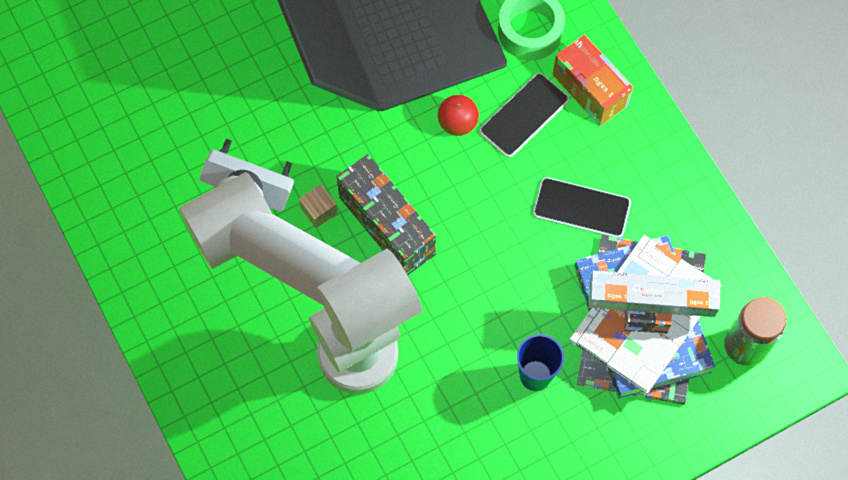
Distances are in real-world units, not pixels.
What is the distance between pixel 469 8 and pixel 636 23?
2.935 ft

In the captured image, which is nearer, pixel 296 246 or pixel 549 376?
pixel 296 246

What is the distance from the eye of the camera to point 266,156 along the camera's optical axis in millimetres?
2603

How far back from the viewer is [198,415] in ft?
8.052

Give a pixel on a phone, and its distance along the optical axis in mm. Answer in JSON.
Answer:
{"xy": [582, 207], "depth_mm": 2564}

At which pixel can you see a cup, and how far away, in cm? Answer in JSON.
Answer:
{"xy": [539, 361], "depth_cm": 247.7}

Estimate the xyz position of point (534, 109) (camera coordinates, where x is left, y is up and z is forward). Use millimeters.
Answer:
(-181, 214, 2623)

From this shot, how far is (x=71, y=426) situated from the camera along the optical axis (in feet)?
10.418

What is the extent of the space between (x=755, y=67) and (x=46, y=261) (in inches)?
61.32

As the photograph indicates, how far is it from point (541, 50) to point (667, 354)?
21.93 inches

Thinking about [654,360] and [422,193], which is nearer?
[654,360]

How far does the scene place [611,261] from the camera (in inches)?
98.01

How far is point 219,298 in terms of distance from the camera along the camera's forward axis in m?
2.519

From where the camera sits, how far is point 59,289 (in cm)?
327.4

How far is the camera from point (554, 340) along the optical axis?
2.385 metres

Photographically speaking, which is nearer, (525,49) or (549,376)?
(549,376)

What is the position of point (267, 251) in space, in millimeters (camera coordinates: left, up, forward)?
(204, -15, 2080)

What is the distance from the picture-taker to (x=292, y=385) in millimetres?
2471

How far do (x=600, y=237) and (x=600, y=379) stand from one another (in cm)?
23.9
